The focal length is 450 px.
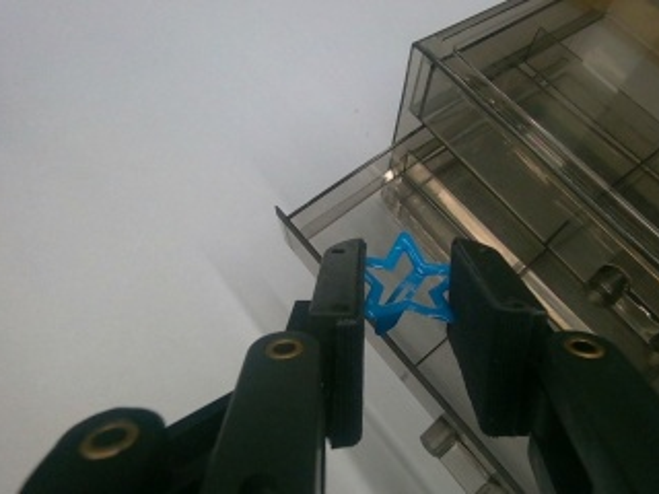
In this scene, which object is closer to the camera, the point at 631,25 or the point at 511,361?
the point at 511,361

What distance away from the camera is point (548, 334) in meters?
0.070

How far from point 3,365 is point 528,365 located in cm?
22.7

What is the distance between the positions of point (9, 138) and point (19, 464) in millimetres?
176

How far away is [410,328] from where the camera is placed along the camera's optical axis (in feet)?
0.711

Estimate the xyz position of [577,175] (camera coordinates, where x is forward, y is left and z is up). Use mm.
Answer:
(134, -78, 22)

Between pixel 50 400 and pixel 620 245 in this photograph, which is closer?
pixel 620 245

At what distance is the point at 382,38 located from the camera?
31.1cm

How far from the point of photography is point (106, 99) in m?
0.280

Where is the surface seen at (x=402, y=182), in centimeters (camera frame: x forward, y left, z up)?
(20.0, -3.3, 2.9)

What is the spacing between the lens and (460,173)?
18.1 cm

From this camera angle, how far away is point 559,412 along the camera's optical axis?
0.060m

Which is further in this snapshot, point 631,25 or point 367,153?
point 367,153

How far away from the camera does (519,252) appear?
0.175 m

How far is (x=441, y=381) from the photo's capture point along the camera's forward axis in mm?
206

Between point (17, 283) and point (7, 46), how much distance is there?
0.559ft

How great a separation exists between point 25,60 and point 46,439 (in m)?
0.232
